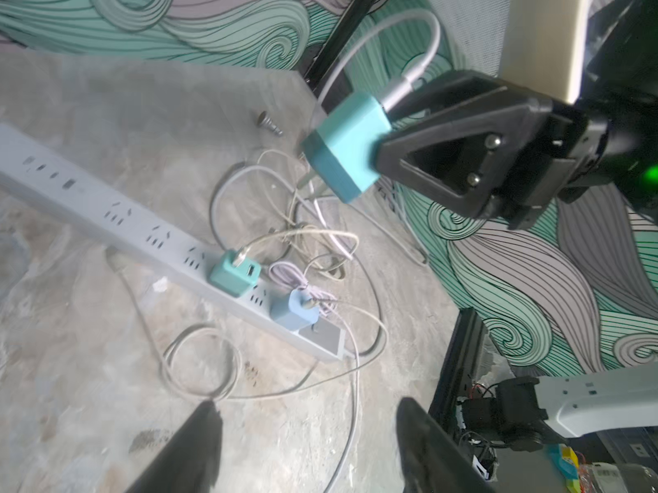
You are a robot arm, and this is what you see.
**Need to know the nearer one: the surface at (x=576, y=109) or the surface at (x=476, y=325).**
the surface at (x=576, y=109)

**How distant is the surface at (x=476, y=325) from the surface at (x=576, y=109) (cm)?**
66.4 centimeters

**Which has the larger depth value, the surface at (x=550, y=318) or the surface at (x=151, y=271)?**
the surface at (x=550, y=318)

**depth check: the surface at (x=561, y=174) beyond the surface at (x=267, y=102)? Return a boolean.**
false

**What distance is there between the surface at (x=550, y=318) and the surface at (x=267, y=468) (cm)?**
70.9 centimeters

